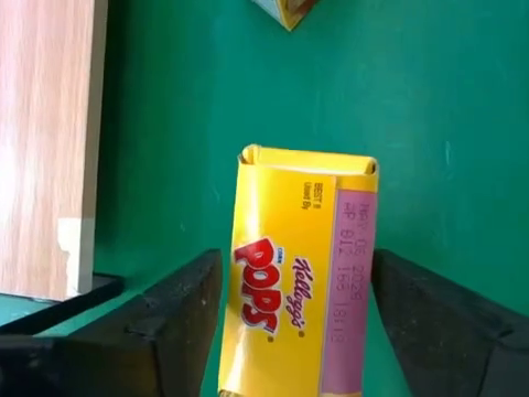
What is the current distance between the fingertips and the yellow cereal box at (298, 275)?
1.4 cm
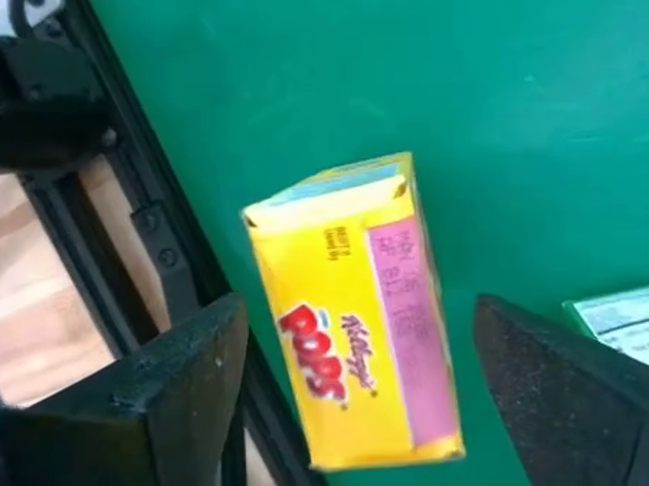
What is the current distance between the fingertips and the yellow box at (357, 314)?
1.5 cm
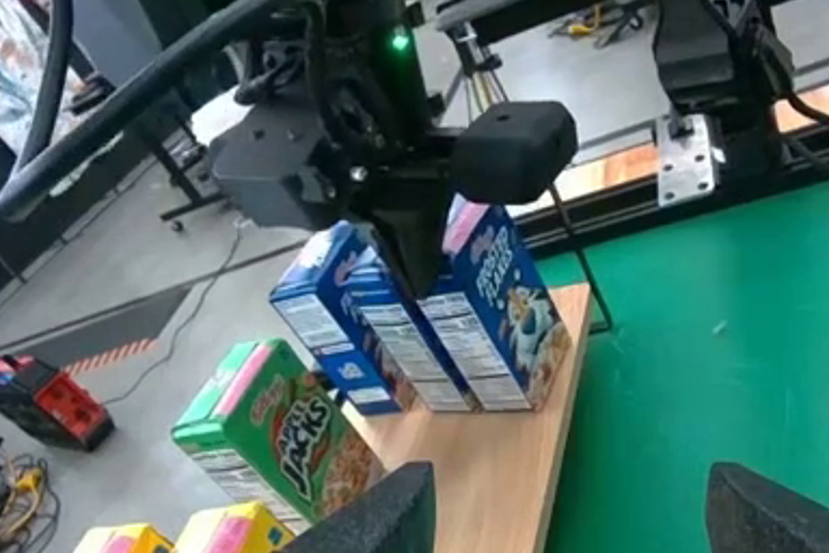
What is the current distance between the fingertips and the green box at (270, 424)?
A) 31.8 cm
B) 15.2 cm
A)
